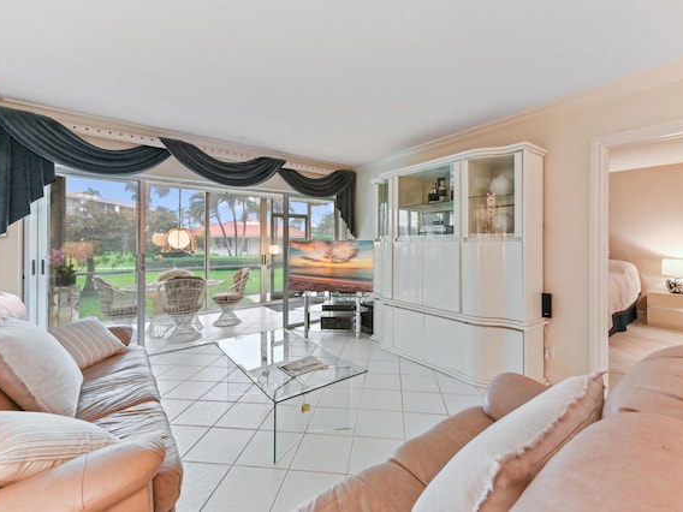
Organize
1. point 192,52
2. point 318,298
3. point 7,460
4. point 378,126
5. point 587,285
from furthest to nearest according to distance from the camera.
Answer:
point 318,298 → point 378,126 → point 587,285 → point 192,52 → point 7,460

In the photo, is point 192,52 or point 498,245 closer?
point 192,52

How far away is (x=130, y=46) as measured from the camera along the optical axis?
1991 millimetres

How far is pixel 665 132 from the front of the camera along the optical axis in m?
2.16

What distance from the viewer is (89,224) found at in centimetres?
353

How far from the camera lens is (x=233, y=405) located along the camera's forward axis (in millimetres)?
2543

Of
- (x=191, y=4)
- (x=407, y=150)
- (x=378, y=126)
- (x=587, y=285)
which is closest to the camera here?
(x=191, y=4)

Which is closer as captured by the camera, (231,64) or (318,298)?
(231,64)

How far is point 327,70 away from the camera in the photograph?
220 centimetres

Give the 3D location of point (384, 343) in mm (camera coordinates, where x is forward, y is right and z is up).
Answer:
(3784, 515, -1035)

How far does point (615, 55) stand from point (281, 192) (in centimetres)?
363

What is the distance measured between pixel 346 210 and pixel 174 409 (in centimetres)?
331

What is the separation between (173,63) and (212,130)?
1.27 metres

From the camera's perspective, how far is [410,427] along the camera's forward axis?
2190 mm

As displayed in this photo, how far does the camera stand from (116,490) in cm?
97

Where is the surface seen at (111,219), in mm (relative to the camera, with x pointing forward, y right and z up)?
(3634, -2529, 403)

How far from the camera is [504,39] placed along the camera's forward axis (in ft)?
5.99

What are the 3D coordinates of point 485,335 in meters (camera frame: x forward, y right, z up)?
(2.79, 1.28, -0.71)

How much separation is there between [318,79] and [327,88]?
142 mm

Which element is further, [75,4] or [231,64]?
[231,64]

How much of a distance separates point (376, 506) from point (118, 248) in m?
3.89

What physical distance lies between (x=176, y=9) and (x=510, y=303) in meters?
3.03

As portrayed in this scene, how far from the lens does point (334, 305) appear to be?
459 cm
